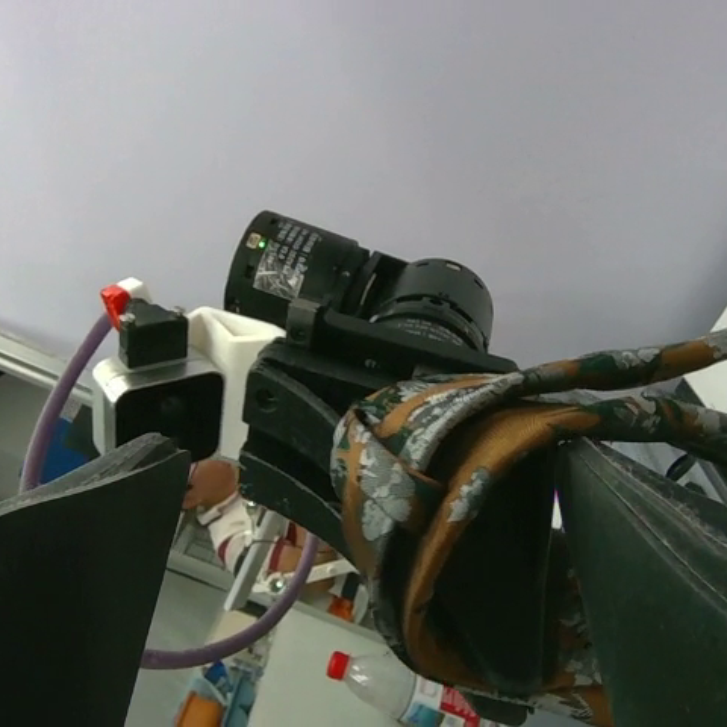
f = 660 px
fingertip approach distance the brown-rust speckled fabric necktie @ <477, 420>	7 millimetres
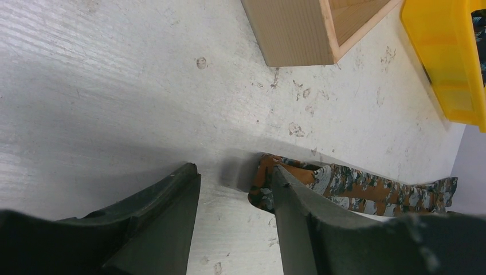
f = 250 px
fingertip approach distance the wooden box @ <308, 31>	48 millimetres
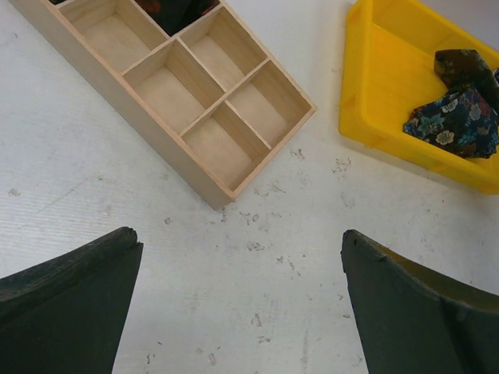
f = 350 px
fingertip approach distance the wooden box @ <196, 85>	246 millimetres
